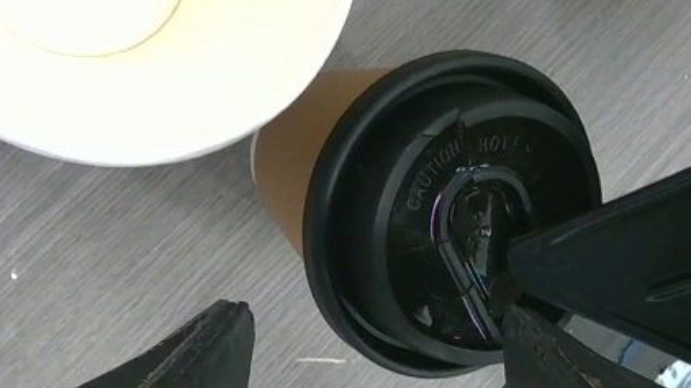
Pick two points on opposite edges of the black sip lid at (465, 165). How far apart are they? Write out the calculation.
True span ≈ 8.5 cm
Opposite edges: (356, 348), (526, 66)
Span in the image = √((526 - 356)² + (348 - 66)²) = 329 px
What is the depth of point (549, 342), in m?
0.116
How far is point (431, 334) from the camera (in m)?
0.163
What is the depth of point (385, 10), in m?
0.246
